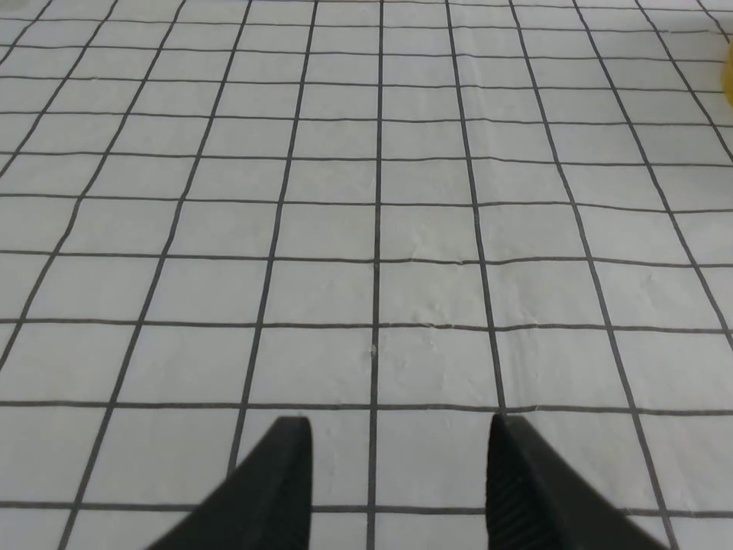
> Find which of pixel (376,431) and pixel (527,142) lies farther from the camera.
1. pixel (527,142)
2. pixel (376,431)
1.
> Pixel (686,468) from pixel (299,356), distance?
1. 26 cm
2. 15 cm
2.
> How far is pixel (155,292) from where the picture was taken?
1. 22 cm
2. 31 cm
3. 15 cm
2.
